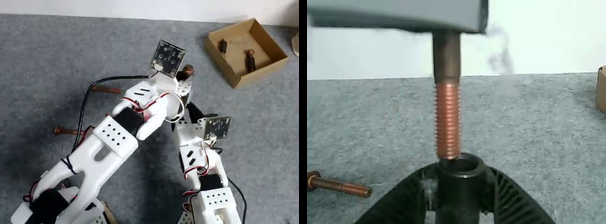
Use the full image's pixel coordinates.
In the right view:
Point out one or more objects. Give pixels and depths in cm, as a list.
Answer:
- black sleeve (457, 210): 10.7 cm
- loose bolt (334, 184): 29.1 cm

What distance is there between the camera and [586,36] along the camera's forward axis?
1.282 ft

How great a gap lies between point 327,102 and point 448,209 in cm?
41.0

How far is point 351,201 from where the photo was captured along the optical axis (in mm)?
277

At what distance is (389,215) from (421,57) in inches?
15.87

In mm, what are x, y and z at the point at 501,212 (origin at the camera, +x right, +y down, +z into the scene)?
(15, 33, 95)

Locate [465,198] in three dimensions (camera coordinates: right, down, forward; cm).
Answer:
(0.3, 3.1, 10.6)

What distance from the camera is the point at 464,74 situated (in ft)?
1.546

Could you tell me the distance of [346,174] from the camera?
31.2cm

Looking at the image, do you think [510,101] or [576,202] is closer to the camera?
[576,202]

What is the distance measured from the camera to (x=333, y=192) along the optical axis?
29.2cm

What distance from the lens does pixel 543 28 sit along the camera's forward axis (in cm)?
40.1

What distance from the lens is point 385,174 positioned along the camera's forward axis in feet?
0.990

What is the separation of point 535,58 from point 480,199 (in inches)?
13.88

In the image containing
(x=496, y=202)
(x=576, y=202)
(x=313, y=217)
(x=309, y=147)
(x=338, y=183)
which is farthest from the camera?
(x=309, y=147)

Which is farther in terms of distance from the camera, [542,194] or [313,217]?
[313,217]

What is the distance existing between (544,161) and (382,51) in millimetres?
326

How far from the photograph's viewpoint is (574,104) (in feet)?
1.156
